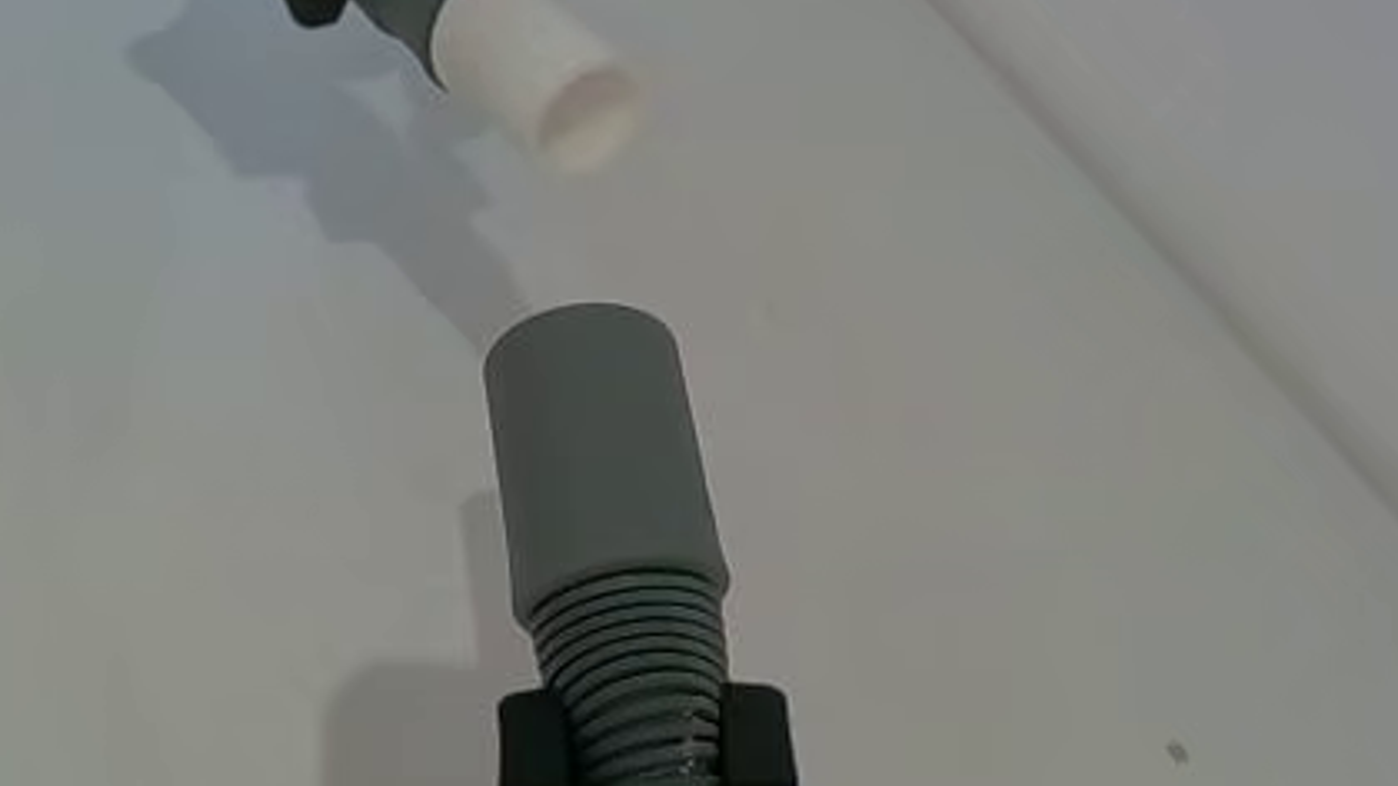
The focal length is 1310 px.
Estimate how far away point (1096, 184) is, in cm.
49.6
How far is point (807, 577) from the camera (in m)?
0.338
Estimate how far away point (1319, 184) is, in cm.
46.2
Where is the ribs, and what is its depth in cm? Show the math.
Location: (647, 717)
Opposite edges: (539, 667), (724, 642)
Apparent span = √((724 − 539)² + (667 − 642)²) = 187 px
True span ≈ 2.4 cm
Depth = focal length × true span ÷ apparent span = 1310 × 2.4 ÷ 187 = 16.8 cm
